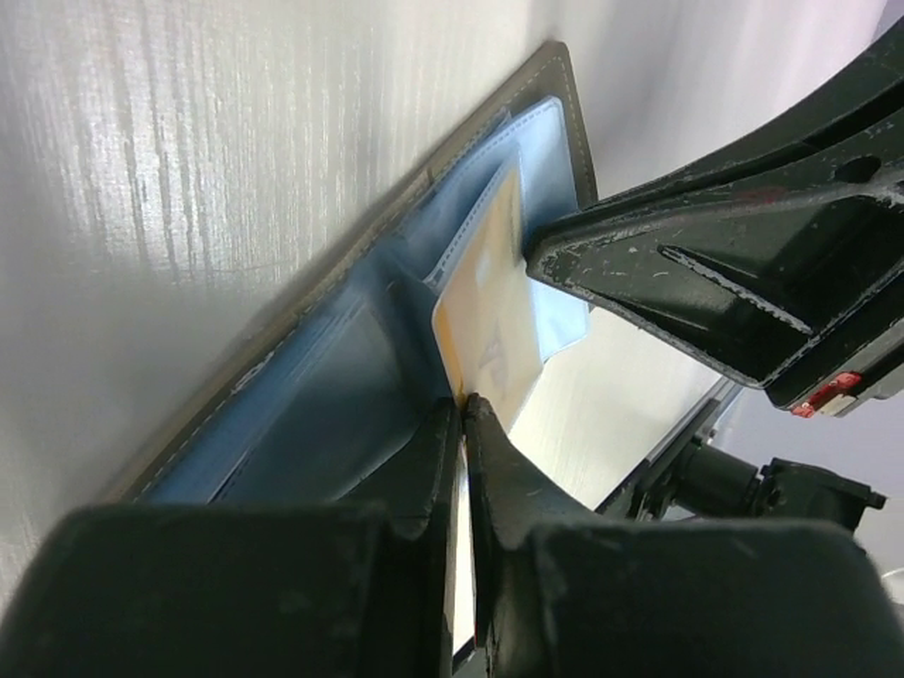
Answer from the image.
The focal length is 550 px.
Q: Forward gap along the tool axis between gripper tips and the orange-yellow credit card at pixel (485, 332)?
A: 1.8 centimeters
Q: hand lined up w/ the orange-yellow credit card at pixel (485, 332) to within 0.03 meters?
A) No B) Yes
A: B
